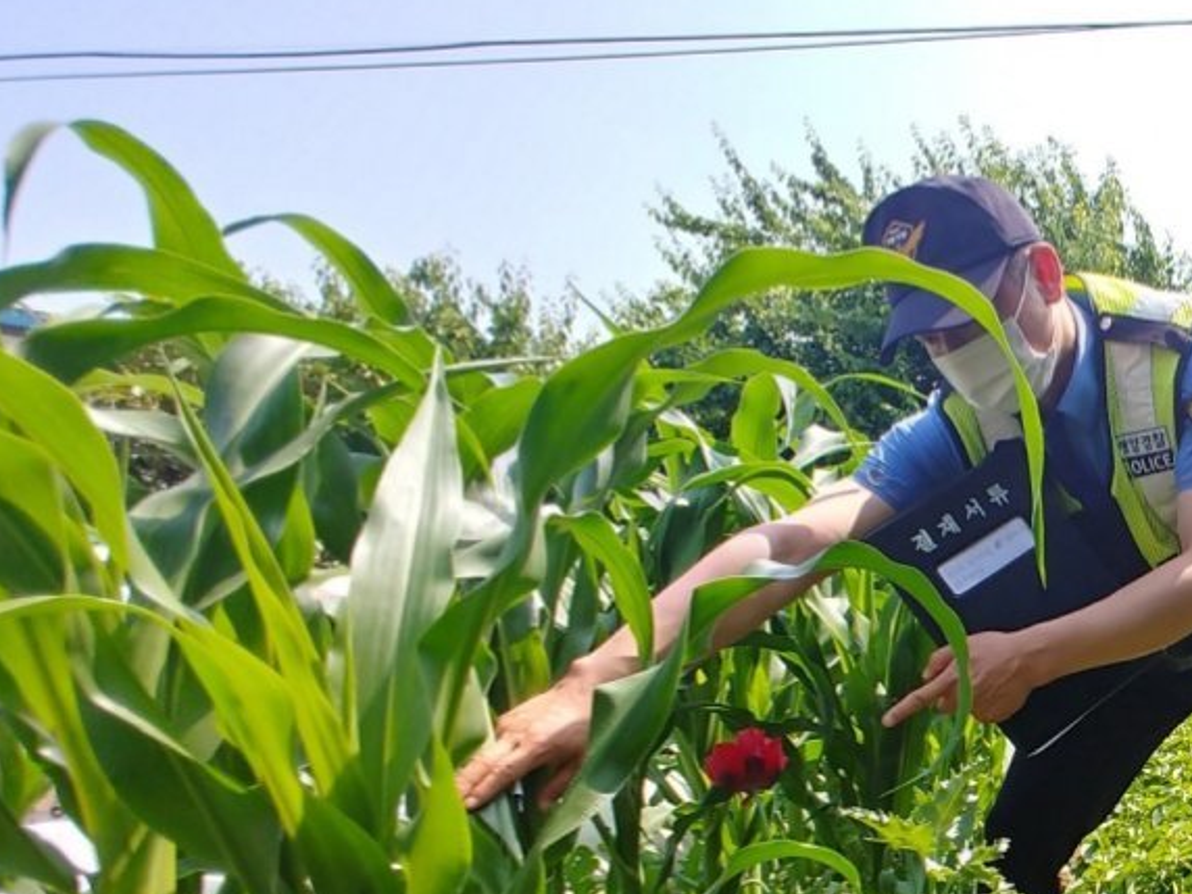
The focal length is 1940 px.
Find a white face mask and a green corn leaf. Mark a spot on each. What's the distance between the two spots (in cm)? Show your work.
White face mask: pixel (992, 367), depth ≈ 219.6 cm
Green corn leaf: pixel (405, 592), depth ≈ 131.7 cm
Difference in the image plane ≈ 68.0 cm
Depth difference = 219.6 - 131.7 = 87.9 cm
Distance = √(difference in the image plane² + depth difference²) = √(68.0² + 87.9²) = 111.1 cm
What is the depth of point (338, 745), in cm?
127.9
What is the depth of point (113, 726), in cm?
126.0
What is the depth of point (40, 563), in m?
1.25
